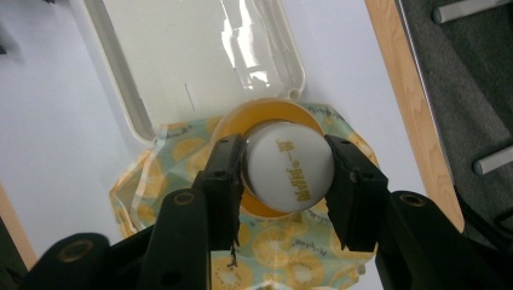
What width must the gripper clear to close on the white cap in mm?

31 millimetres.

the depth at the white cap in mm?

89 millimetres.

